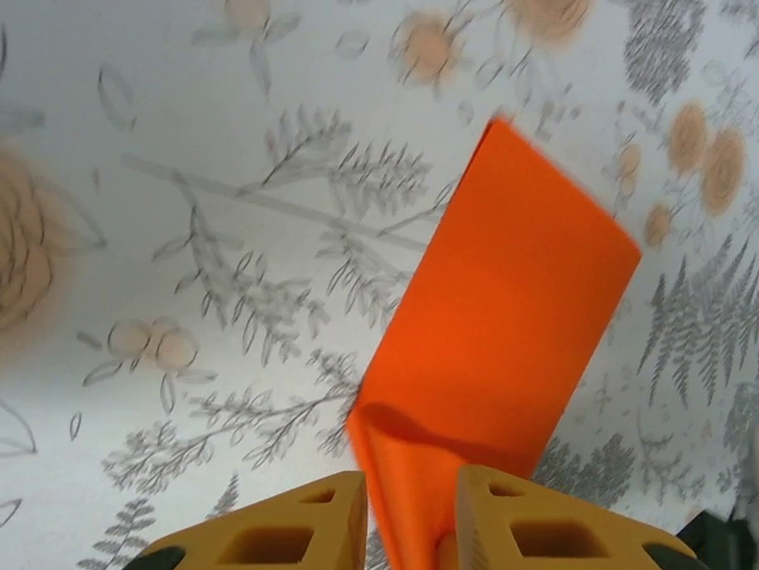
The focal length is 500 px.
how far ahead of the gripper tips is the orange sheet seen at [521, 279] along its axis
Around 0.09 meters to go.

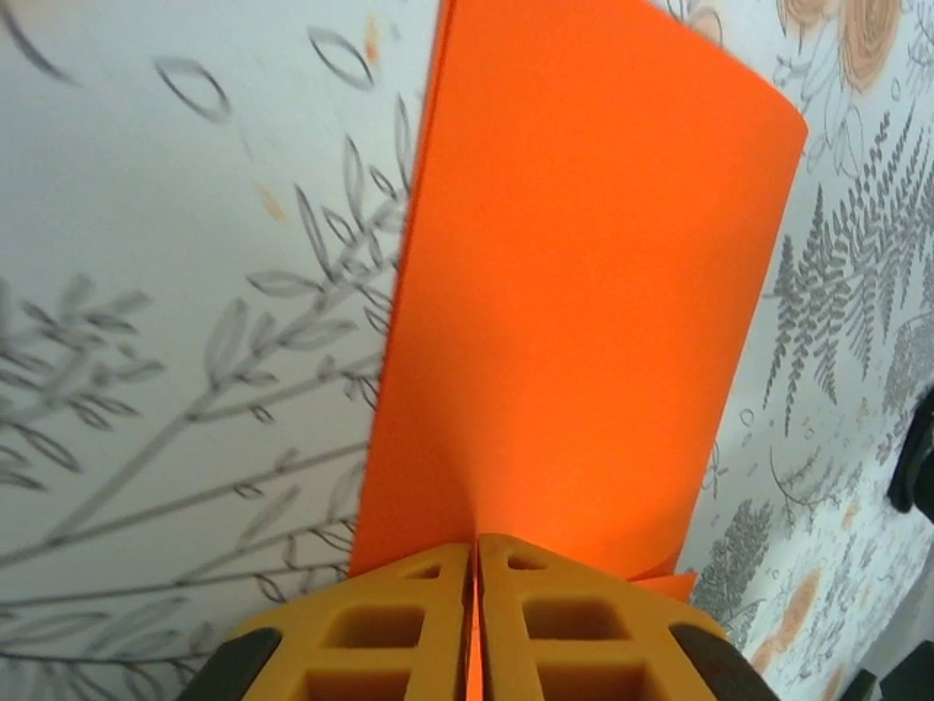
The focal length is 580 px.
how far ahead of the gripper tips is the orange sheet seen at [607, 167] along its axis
Around 0.03 meters to go.

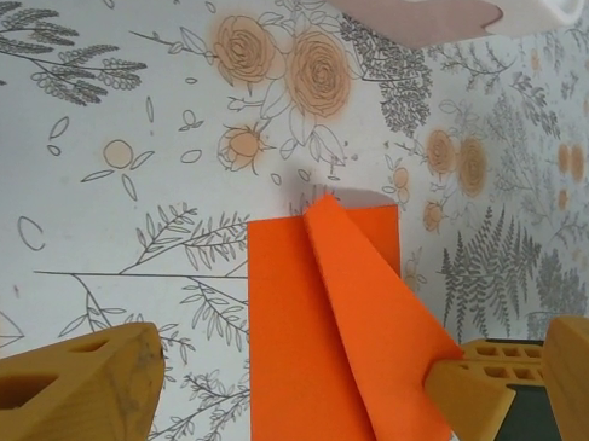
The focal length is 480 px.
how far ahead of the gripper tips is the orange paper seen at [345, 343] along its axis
Around 0.09 meters to go.

